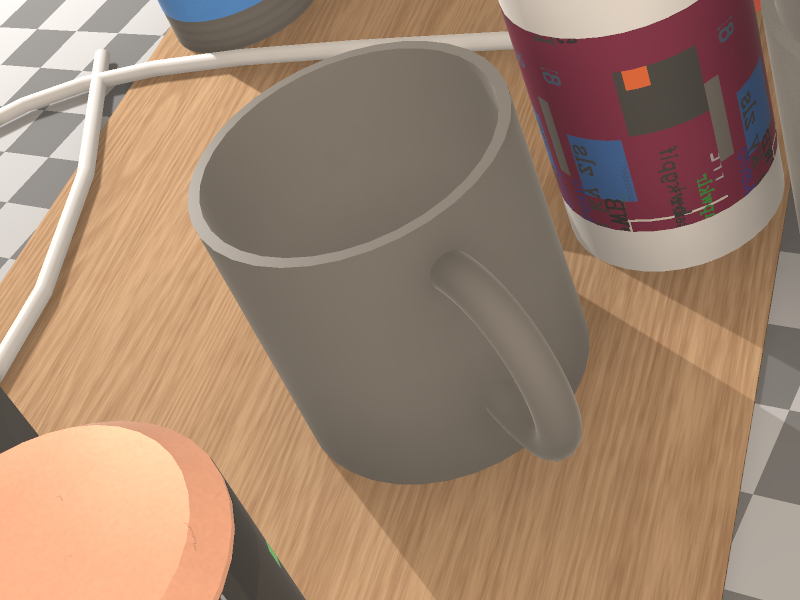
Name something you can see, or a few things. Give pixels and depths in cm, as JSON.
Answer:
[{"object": "mug", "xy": [394, 292], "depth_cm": 29.4}]

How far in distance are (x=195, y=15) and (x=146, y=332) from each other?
153 mm

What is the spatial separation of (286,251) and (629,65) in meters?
0.104

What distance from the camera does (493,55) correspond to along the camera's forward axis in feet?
1.520

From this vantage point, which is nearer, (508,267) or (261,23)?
(508,267)

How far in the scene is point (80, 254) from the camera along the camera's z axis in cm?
46.0

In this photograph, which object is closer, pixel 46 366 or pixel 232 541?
pixel 232 541

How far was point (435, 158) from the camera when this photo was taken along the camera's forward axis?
362 mm

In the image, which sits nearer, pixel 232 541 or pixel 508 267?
pixel 232 541

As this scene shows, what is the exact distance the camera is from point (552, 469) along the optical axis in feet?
1.079

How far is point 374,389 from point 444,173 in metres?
0.077

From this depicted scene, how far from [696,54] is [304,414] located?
0.431ft

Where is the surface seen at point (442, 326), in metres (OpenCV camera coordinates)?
(0.010, 0.006, 0.303)

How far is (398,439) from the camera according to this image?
0.327 meters

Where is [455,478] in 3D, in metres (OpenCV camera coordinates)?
(0.014, 0.044, 0.337)

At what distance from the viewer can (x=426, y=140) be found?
1.174 ft

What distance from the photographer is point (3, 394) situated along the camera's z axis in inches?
13.72

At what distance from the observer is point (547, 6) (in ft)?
1.027
